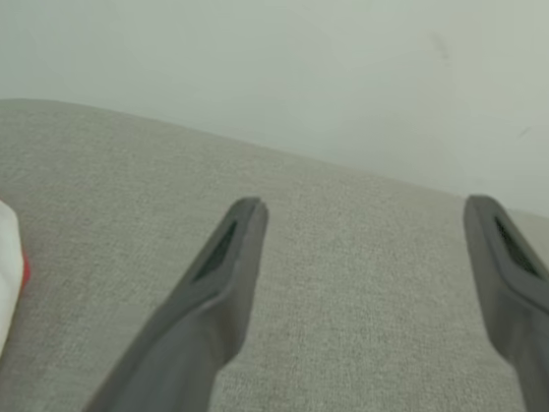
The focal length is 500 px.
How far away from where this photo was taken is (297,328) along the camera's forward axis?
0.825 feet

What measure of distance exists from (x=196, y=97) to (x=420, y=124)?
29.9 cm

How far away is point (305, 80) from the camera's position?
63.2cm

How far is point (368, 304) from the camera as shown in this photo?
272 millimetres

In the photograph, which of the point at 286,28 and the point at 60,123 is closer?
the point at 60,123

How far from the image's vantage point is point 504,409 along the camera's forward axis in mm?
229

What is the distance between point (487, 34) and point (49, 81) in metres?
0.564

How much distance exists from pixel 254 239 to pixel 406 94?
57.8cm

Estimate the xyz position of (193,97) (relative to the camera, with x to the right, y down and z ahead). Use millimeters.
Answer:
(-105, -142, 661)

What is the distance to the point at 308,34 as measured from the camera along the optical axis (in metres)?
0.598

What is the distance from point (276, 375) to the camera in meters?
0.228

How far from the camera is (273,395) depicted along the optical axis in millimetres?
220

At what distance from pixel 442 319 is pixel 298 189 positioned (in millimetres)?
140

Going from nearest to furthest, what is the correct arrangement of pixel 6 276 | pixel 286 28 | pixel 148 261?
pixel 6 276
pixel 148 261
pixel 286 28

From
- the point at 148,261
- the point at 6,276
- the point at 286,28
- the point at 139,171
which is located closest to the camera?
the point at 6,276

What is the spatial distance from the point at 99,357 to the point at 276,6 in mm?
473

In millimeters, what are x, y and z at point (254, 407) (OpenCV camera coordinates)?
(-7, 80, 215)

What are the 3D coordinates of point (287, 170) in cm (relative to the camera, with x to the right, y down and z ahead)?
(1.0, -2.7, 38.9)

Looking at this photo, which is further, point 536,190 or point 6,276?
point 536,190

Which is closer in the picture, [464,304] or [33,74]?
[464,304]

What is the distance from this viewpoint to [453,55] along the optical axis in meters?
0.593

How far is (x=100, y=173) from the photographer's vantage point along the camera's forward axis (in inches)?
13.37

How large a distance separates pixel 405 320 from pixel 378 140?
1.430 feet
